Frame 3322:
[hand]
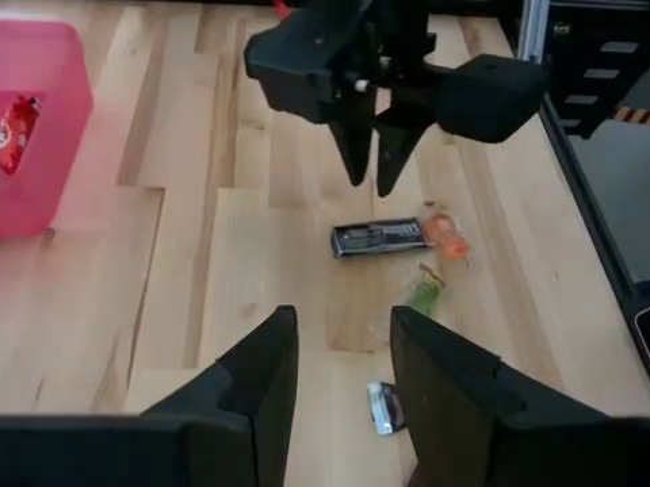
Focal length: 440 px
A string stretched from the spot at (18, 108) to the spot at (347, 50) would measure 31.1 cm.
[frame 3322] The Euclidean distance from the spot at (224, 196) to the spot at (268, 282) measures 8.9 cm.
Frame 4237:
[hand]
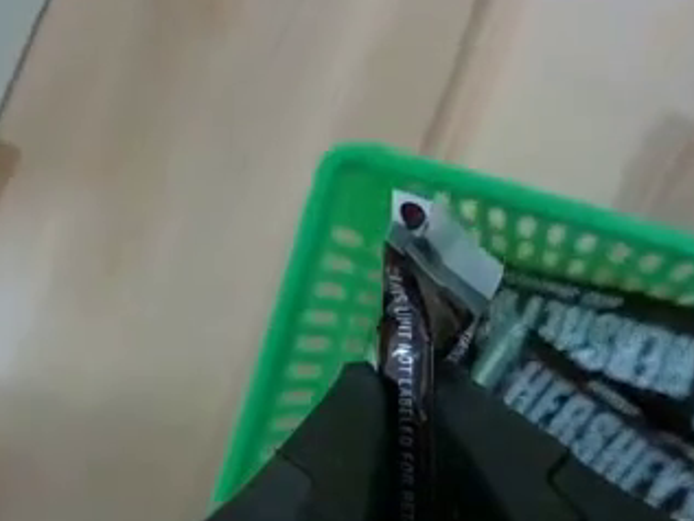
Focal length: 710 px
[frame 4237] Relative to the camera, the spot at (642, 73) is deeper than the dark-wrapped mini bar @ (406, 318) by 10.1 cm.
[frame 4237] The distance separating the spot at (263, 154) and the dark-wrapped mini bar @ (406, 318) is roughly 14.0 cm.
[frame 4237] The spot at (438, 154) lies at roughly 21.5 cm from the camera.
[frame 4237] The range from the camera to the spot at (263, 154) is 22.9 cm.
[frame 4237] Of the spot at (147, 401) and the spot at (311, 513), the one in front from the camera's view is the spot at (311, 513).
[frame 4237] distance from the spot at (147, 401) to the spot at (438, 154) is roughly 12.4 cm
